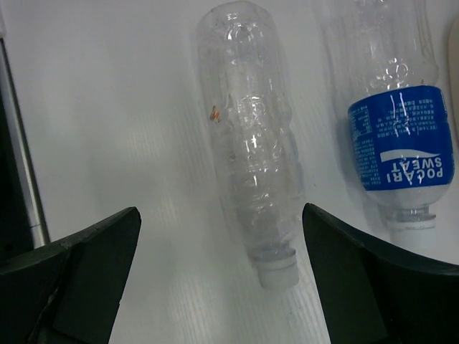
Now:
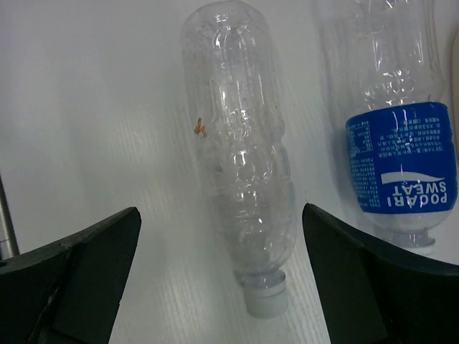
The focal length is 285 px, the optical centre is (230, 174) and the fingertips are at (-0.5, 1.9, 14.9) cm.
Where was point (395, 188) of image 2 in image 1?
[393, 164]
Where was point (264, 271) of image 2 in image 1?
[275, 245]
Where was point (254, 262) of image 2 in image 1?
[266, 236]
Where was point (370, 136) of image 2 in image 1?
[369, 119]
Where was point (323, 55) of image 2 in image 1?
[325, 51]
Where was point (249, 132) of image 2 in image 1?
[259, 116]
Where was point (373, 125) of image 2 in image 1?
[371, 109]
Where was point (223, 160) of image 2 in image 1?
[236, 142]
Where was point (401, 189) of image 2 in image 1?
[399, 165]
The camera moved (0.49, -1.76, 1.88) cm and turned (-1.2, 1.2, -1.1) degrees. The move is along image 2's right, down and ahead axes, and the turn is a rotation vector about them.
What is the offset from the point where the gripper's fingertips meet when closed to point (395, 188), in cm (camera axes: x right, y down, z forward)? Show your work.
Same point in image 1: (393, 164)
Lens distortion: small
Without the rotation = (393, 164) rotated by (1.2, -1.2, 1.1) degrees = (386, 161)
Disparity in y = 161 - 188 = -27 px
Pixels from centre = 161 - 174 = -13 px
Depth = (focal length × move down - pixels from centre × move ahead) / disparity = (285 × (-1.76) - (-13) × 1.88) / (-27) = (-501.6 - (-24.44)) / (-27) = -477.16 / (-27) = 17.7 cm
Right of the camera ≈ 10.4 cm
Down from the camera ≈ 0.9 cm
From the fingertips = (right, down, depth) - fingertips = (10.4, 0.9, 17.7) - (-0.5, 1.9, 14.9) = (10.9, -1.0, 2.8) cm
Between the fingers? no
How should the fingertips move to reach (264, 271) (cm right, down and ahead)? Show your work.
Same point in image 1: (275, 245)
Lens distortion: small
Without the rotation = (275, 245) rotated by (1.2, -1.2, 1.1) degrees = (267, 239)
Disparity in y = 239 - 271 = -32 px
Pixels from centre = 239 - 174 = 65 px
Depth = (focal length × move down - pixels from centre × move ahead) / disparity = (285 × (-1.76) - 65 × 1.88) / (-32) = (-501.6 - 122.2) / (-32) = -623.8 / (-32) = 19.5 cm
Right of the camera = (x - centre x) × depth / focal length = (264 - 230) × 19.5 / 285 = 2.3 cm
Down from the camera = (y - centre y) × depth / focal length = (271 - 174) × 19.5 / 285 = 6.6 cm
From the fingertips = (right, down, depth) - fingertips = (2.3, 6.6, 19.5) - (-0.5, 1.9, 14.9) = (2.8, 4.7, 4.6) cm
Between the fingers? no
